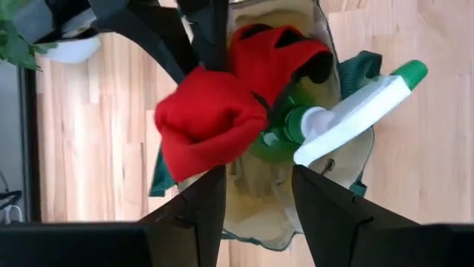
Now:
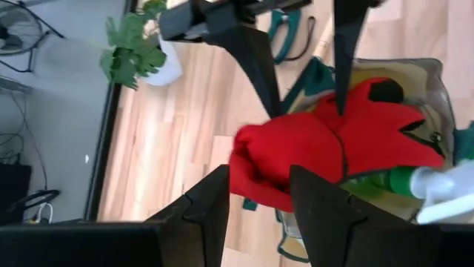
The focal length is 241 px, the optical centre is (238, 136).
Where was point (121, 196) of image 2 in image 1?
[62, 190]
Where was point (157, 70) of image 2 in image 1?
[57, 45]
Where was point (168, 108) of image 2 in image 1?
[92, 87]
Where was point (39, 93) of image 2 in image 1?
out of view
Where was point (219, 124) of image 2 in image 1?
[149, 96]
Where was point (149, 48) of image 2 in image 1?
hidden
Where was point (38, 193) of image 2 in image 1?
[0, 197]
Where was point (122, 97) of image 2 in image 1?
[39, 81]
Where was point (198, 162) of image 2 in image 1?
[135, 141]
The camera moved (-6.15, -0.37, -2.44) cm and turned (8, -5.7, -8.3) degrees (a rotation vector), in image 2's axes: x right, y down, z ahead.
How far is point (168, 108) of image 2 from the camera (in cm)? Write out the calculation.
In image 1: (92, 87)
Lens distortion: small
With the camera's turn undone = (92, 87) rotated by (-8, 5.7, 8.3) degrees = (131, 105)
Parallax in x = 131 - 168 = -37 px
Pixels from centre = 131 - 238 = -107 px
Depth = (focal length × move right - pixels from centre × move ahead) / parallax = (241 × (-6.15) - (-107) × (-2.44)) / (-37) = (-1482.15 - 261.08) / (-37) = -1743.23 / (-37) = 47.1 cm
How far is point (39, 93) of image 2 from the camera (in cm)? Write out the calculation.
In image 1: out of view, so can't triangulate
Depth ≈ 224.1 cm
